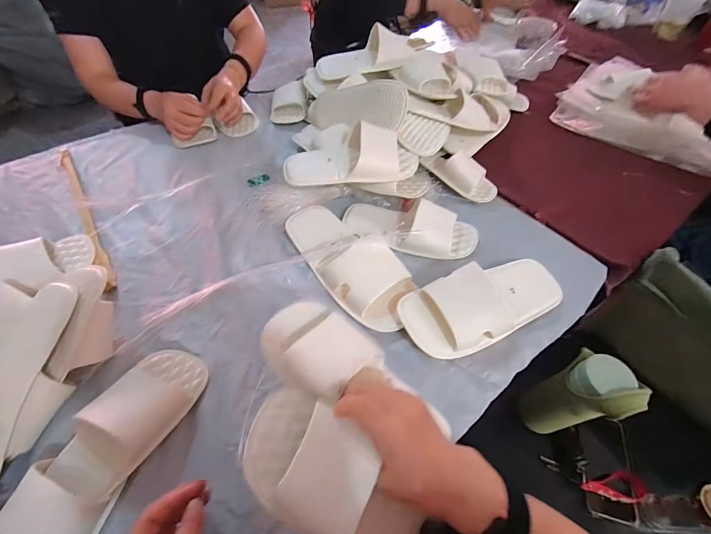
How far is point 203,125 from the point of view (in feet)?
2.429

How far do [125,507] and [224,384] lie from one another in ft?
0.498

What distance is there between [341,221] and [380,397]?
37.2 cm

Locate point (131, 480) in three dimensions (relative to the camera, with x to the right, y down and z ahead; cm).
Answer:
(-25.2, 23.9, 36.1)

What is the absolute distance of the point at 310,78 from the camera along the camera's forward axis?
2.520 feet

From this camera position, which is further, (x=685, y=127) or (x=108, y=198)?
(x=685, y=127)

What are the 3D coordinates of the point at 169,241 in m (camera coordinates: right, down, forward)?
(-0.332, -0.046, 0.574)

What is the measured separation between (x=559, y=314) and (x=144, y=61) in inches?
44.50

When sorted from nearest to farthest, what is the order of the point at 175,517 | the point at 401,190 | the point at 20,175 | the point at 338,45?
the point at 175,517 → the point at 401,190 → the point at 20,175 → the point at 338,45

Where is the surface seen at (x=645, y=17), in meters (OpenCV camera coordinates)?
(1.139, -0.981, 1.263)

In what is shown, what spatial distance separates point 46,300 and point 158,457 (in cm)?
24.3

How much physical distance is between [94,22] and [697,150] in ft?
4.583

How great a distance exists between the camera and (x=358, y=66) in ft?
2.478

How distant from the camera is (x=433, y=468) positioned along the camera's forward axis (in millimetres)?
263

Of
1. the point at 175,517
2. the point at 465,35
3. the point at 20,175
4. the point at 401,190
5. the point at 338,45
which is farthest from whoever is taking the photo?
the point at 338,45

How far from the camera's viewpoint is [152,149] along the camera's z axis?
727 millimetres

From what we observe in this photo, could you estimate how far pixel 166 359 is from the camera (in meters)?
0.430

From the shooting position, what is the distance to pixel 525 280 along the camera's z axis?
51.6 cm

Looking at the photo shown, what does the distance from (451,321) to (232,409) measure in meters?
0.310

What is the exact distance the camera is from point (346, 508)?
257 mm

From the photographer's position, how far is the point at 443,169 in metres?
0.642

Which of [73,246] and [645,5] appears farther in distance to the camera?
[645,5]
